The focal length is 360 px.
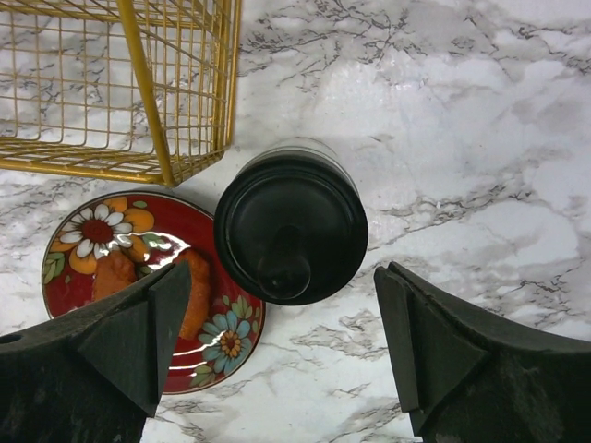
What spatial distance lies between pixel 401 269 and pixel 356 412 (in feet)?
0.713

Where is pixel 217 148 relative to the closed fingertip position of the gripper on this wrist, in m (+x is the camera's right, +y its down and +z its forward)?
(-0.039, -0.062, 0.052)

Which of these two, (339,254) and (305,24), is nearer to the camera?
(339,254)

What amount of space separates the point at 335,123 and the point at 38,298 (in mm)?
263

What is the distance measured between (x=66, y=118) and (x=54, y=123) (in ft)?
0.033

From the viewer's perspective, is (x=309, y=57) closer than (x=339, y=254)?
No

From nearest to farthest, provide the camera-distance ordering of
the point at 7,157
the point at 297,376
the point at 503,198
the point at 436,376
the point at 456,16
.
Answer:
the point at 436,376 → the point at 7,157 → the point at 456,16 → the point at 503,198 → the point at 297,376

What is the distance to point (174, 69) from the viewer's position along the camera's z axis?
23.0 cm

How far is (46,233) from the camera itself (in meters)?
0.264

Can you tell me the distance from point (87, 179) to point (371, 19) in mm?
216

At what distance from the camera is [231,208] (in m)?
0.141

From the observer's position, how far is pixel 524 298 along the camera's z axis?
0.266 meters

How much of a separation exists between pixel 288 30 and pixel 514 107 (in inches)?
5.94

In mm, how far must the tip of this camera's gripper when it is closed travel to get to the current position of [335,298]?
132

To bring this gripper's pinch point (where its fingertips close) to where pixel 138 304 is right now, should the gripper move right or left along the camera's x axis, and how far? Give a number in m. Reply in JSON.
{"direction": "left", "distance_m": 0.039}

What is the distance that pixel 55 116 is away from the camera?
0.787 ft

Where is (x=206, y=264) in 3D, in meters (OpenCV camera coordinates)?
(-0.063, 0.028, 0.249)

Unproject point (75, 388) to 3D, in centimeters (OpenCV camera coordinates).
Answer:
(-4.5, 3.3, 7.1)

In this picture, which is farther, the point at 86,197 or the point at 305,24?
the point at 86,197

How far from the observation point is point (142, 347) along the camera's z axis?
10.4 centimetres

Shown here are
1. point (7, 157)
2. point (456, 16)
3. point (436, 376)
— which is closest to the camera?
point (436, 376)

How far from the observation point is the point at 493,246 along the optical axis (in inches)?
10.05

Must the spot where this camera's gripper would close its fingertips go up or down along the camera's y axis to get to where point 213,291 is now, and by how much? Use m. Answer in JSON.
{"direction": "down", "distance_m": 0.029}

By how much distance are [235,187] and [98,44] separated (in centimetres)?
16.9

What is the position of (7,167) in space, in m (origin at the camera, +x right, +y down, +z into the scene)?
(-0.105, -0.020, 0.129)

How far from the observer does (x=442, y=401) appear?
0.087 meters

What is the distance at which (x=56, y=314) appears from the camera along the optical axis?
0.261m
